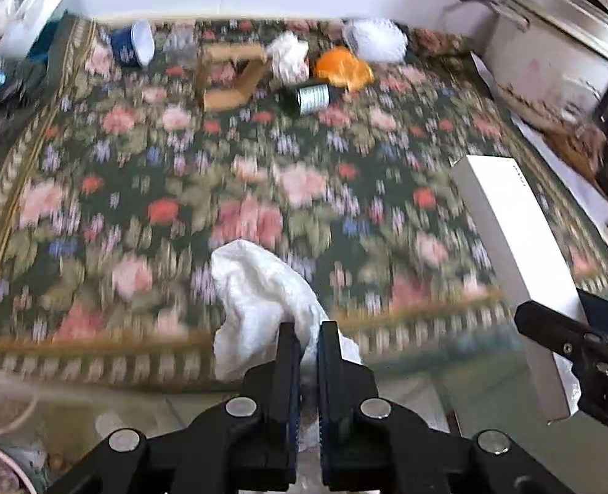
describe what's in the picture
Black grippers hold a crumpled white cloth or tissue and a long white box over a flowery mat, with a few bits of trash along the far edge and a metal pot at the top right.
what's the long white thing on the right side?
a white box held by a black gripper
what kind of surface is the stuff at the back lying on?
a dark green floral mat or tablecloth
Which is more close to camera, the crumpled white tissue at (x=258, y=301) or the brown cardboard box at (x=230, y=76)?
The crumpled white tissue is closer to the camera.
